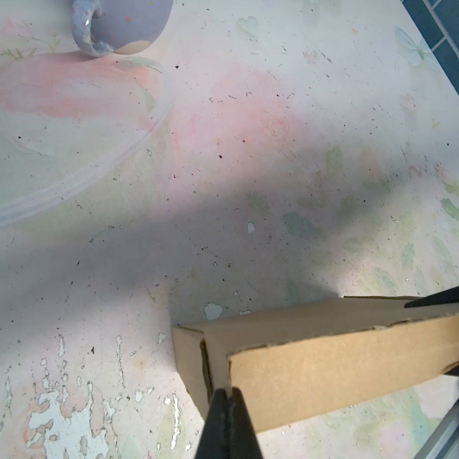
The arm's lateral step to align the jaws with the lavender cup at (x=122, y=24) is 9.6cm to the left.
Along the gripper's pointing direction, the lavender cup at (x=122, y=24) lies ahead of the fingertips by 25.5cm.
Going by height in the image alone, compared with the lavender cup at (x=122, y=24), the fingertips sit lower.
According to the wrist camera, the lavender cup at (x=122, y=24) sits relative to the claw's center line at 15.9cm up.
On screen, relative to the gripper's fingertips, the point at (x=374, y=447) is lower.
